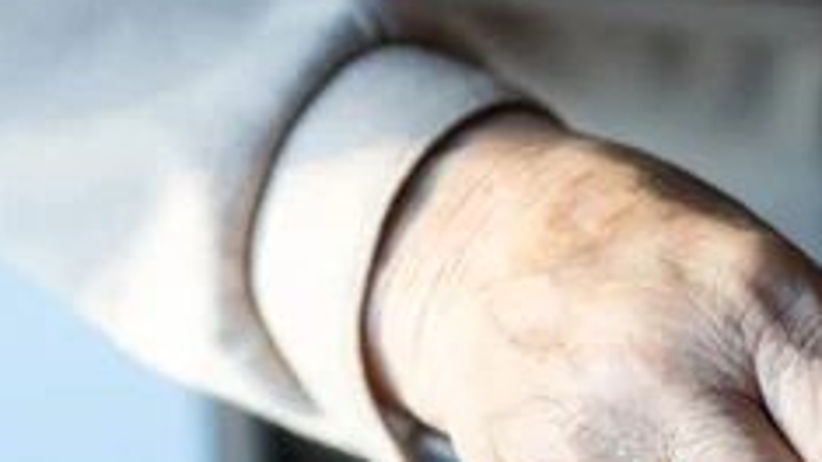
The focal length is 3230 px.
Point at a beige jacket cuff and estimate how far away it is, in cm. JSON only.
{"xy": [351, 229], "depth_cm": 68.6}
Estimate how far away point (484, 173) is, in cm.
68.1
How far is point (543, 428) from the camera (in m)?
0.648
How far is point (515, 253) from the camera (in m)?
0.663
